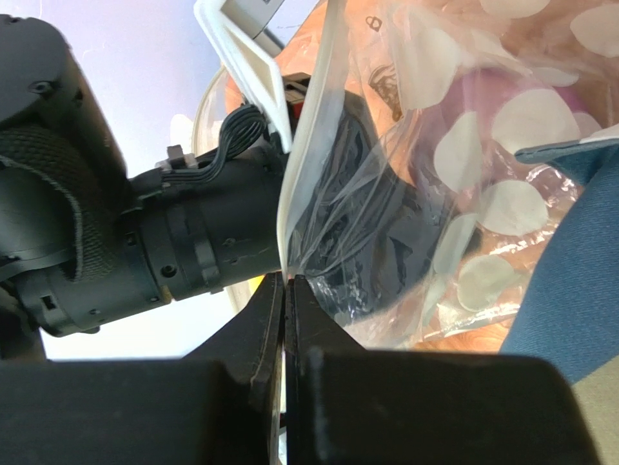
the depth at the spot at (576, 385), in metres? 0.124 m.
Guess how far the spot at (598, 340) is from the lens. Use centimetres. 12.5 cm.
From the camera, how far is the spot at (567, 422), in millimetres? 32 mm.
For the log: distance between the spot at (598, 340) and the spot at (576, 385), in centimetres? 1.4 cm.
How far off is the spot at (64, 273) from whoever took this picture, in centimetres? 14.6 cm.
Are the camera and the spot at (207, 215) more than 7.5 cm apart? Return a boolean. True
